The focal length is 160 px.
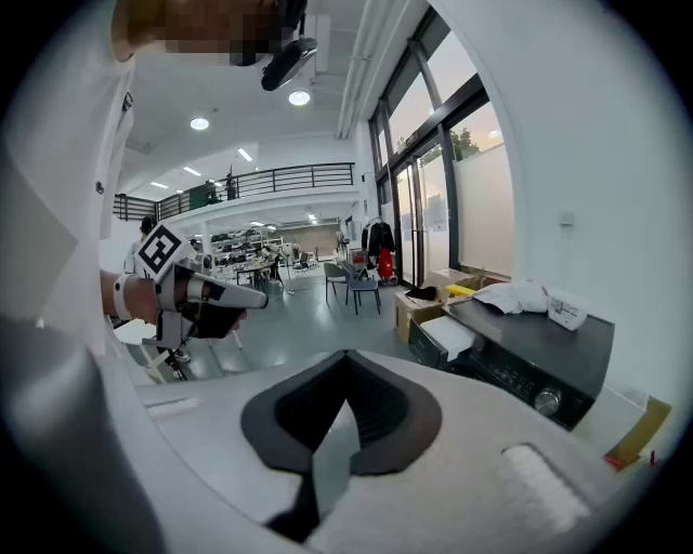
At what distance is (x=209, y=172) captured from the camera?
14.991ft

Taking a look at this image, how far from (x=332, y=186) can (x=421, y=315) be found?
15.162ft

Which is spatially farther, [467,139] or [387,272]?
[387,272]

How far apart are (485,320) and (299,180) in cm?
564.6

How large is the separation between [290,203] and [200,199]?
3.33 m

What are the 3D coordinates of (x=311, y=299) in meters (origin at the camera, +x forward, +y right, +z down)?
(3.252, -0.687, 0.519)

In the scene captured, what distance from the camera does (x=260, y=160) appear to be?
14.693 feet

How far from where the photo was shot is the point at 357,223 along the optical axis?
15.818ft

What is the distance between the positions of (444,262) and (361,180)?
138.00 inches

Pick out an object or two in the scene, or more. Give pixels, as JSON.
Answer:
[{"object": "machine", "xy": [531, 353]}]

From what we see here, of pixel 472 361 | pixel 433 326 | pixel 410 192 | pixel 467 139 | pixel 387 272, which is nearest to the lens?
pixel 472 361

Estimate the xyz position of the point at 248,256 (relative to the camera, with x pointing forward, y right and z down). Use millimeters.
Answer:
(4729, -3047, -520)

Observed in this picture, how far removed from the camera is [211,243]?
466.9cm

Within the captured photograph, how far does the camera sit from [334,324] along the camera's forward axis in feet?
7.33

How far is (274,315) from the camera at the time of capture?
2.68m

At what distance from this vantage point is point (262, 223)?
5.09m

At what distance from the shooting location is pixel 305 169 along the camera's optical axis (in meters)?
4.68
